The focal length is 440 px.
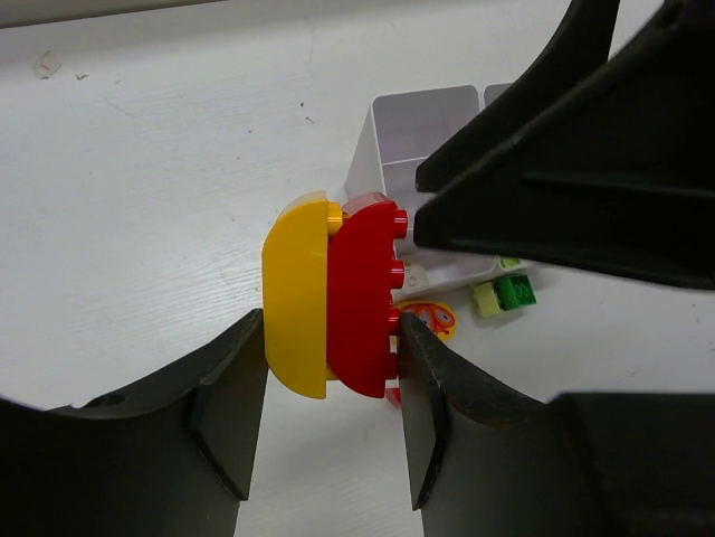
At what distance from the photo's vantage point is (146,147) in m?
0.434

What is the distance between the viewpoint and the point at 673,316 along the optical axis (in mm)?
497

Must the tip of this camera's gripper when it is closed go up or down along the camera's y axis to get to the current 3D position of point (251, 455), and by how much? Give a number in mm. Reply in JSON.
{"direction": "down", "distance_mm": 34}

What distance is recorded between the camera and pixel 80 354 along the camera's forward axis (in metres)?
0.375

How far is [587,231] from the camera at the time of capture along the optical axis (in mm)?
123

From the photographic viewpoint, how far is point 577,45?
0.179 meters

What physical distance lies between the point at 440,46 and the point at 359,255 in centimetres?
50.2

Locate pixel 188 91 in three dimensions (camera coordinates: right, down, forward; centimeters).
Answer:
(-16.9, -19.1, 45.8)

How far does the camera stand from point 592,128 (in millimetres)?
114

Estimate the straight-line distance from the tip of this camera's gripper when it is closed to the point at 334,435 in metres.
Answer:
0.279

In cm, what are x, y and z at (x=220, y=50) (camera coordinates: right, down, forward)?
(-14.1, -24.3, 47.8)

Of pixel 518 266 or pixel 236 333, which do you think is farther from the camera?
pixel 518 266

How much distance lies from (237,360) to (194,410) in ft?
0.089

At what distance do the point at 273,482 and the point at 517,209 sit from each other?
340 millimetres

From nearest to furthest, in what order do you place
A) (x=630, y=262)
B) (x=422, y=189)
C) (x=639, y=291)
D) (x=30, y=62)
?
(x=630, y=262) → (x=422, y=189) → (x=30, y=62) → (x=639, y=291)

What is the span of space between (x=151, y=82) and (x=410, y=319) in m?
0.445

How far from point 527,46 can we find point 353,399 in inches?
19.48

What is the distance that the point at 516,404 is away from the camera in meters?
0.071

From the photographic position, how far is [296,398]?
39.8 centimetres

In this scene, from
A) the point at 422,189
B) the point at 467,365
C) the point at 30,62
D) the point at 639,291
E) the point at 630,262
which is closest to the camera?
the point at 467,365

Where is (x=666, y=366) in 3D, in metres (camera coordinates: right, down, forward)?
(0.350, 0.103, 0.478)

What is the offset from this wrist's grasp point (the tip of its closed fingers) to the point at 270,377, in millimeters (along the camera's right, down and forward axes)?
(-66, 78, 249)

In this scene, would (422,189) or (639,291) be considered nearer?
(422,189)

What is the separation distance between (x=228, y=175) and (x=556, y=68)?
0.333m

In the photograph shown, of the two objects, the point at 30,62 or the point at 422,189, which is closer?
the point at 422,189

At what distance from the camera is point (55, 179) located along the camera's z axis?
1.343 feet

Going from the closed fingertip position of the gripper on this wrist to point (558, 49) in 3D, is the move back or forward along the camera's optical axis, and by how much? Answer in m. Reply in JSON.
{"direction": "forward", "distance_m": 0.032}
